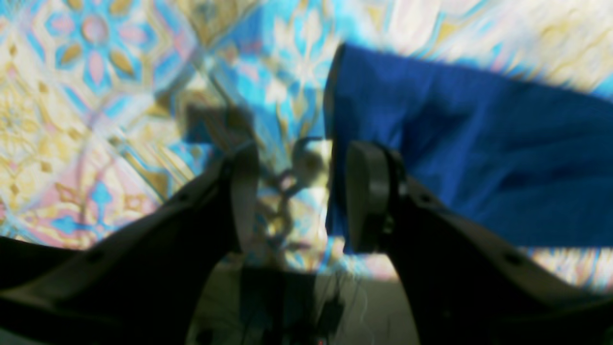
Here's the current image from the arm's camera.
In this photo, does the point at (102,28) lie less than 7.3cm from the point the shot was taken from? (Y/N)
N
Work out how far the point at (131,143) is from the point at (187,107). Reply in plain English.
The actual distance between the point at (131,143) and the point at (187,107) is close to 5cm.
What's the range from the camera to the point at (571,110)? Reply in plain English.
Looking through the camera, the point at (571,110) is about 18cm away.
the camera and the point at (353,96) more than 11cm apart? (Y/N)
Y
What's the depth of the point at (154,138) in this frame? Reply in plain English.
Relative to the camera, the point at (154,138) sits at a depth of 17cm.
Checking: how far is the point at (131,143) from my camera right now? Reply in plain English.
From the viewpoint of this photo, the point at (131,143) is 17cm away.
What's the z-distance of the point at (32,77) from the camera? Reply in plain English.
In this image, the depth of the point at (32,77) is roughly 16cm.
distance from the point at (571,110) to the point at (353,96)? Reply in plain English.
A straight line from the point at (571,110) to the point at (353,96) would be 15cm long.
